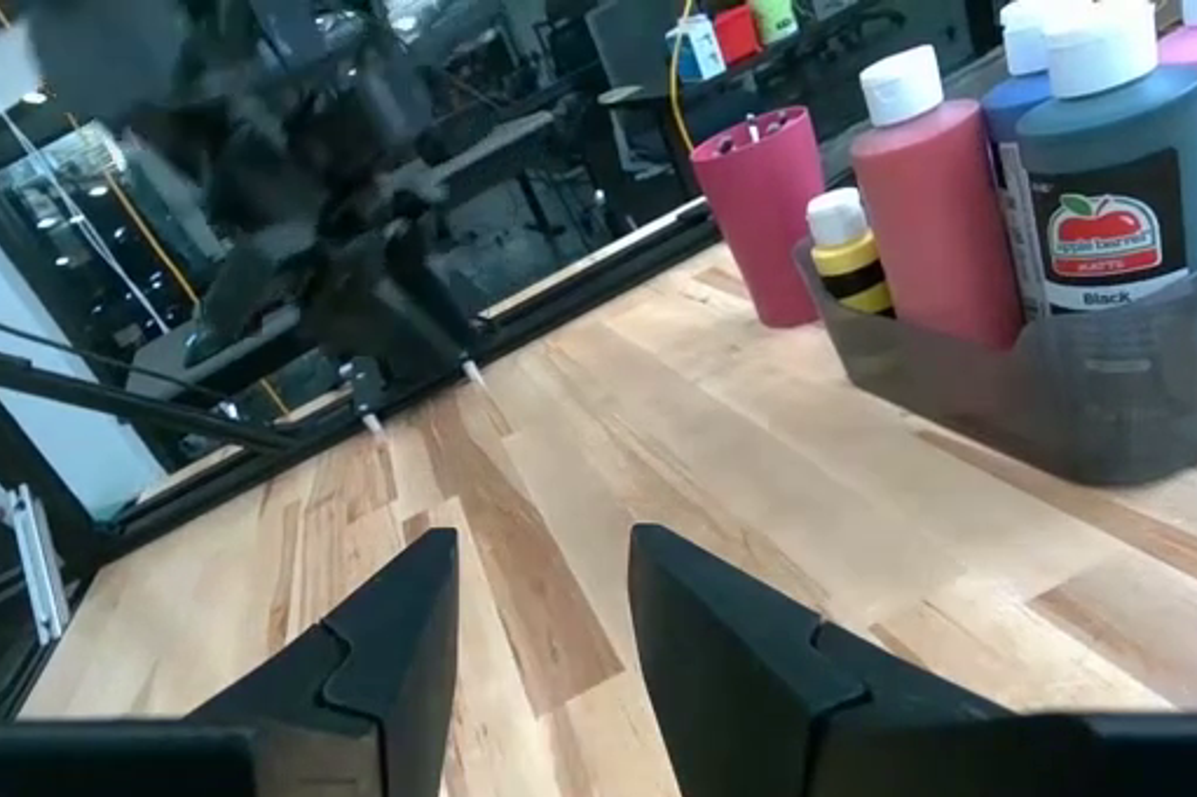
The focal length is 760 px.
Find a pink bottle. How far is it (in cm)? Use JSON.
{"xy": [924, 174], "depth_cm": 31.0}
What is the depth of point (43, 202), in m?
3.54
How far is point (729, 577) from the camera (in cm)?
8.6
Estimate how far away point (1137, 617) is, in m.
0.24
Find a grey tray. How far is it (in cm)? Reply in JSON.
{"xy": [1090, 402], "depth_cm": 27.7}
